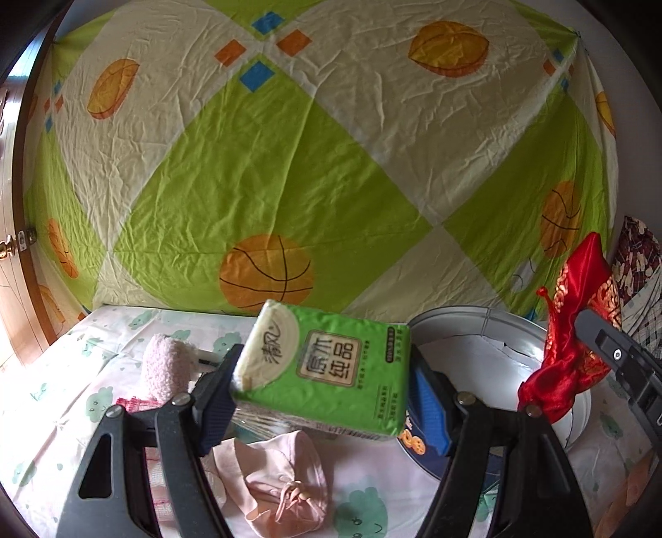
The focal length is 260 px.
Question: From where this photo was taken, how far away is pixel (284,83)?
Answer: 25.1 cm.

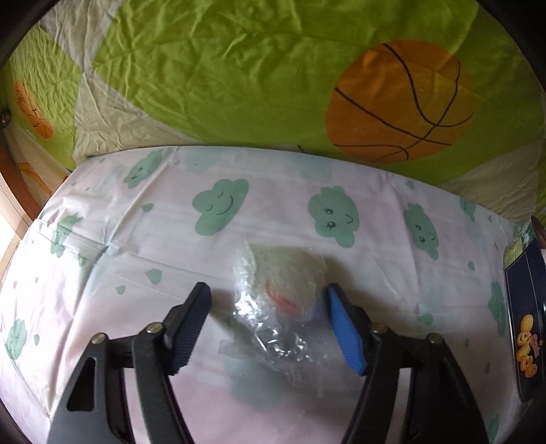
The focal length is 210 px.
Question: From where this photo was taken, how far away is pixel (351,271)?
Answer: 13.5 cm.

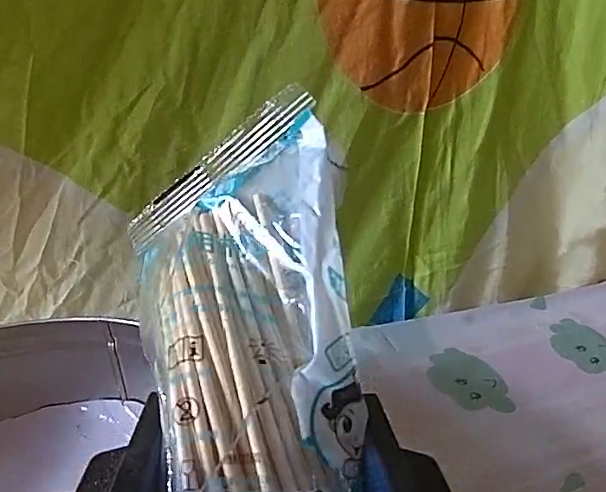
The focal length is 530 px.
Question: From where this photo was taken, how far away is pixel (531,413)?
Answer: 25.9 cm.

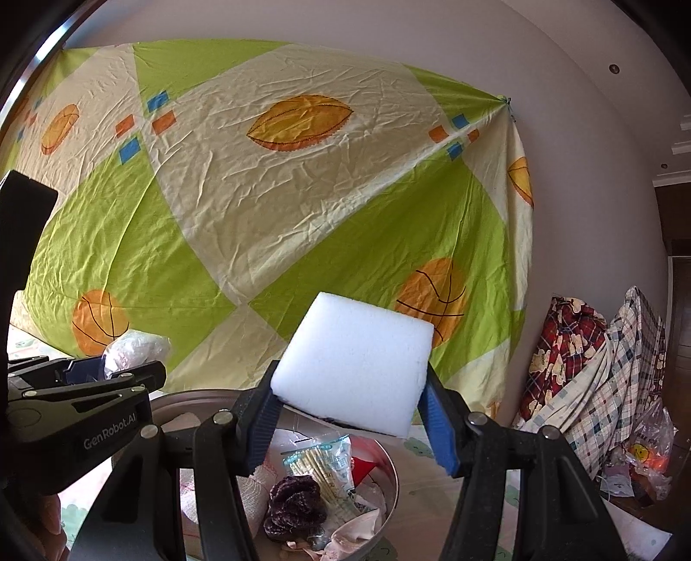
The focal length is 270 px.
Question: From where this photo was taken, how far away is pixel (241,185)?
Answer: 32.9 cm.

